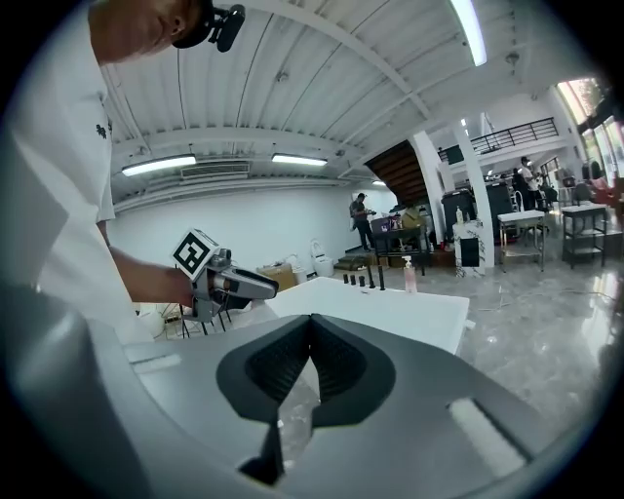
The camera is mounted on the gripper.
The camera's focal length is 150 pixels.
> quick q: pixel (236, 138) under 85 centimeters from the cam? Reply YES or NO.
NO
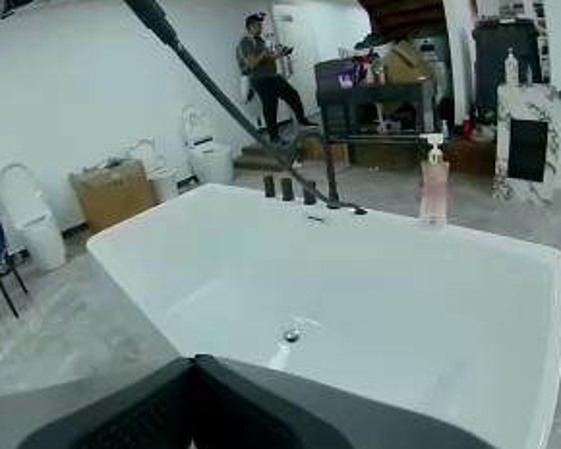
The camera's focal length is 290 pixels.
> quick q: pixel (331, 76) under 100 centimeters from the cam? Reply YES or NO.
NO
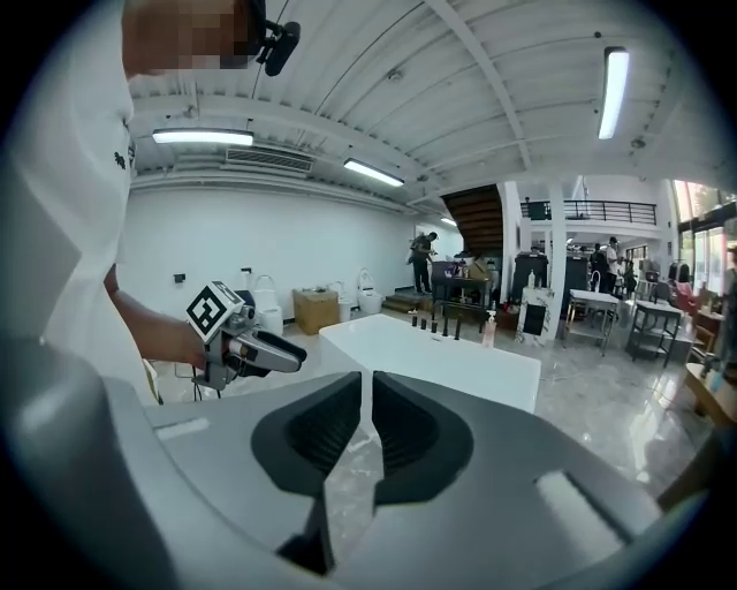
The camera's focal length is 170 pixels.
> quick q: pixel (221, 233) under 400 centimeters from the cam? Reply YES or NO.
YES
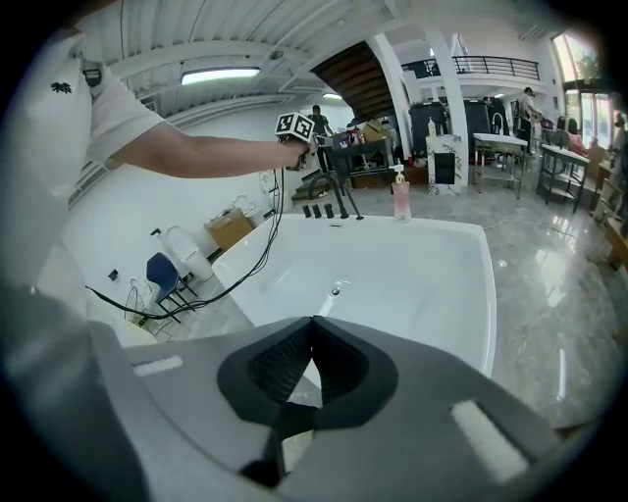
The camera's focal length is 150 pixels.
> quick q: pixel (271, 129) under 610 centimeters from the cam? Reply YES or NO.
YES
